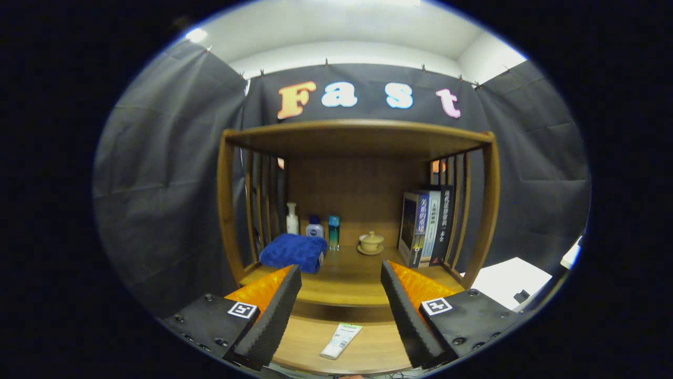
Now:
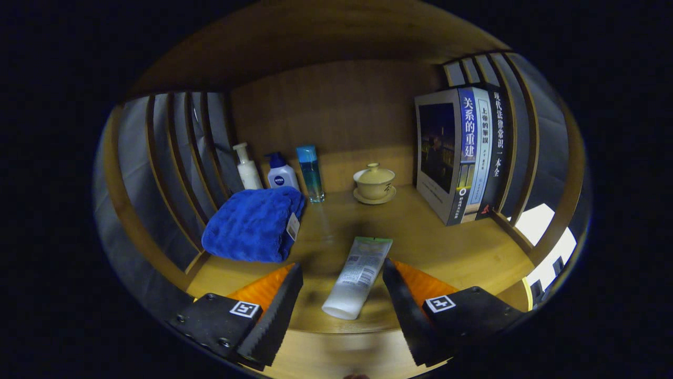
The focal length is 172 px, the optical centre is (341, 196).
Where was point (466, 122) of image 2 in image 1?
[420, 213]
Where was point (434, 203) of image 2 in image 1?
[404, 256]
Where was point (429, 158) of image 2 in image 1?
[405, 231]
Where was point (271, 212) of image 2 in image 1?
[311, 248]
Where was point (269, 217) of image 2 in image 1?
[310, 250]
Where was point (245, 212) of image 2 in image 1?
[293, 245]
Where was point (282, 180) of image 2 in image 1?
[315, 232]
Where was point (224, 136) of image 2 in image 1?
[282, 194]
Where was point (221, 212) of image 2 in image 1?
[276, 242]
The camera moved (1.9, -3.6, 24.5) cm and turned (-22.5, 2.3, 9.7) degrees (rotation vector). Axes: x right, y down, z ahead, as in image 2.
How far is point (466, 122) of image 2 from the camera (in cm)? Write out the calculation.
Match in image 1: (420, 213)
Lens distortion: too large to triangulate
Depth by eye ~ 16.2 cm
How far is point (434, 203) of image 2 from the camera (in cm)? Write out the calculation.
Match in image 1: (404, 256)
Lens distortion: too large to triangulate
Depth by eye ~ 30.2 cm
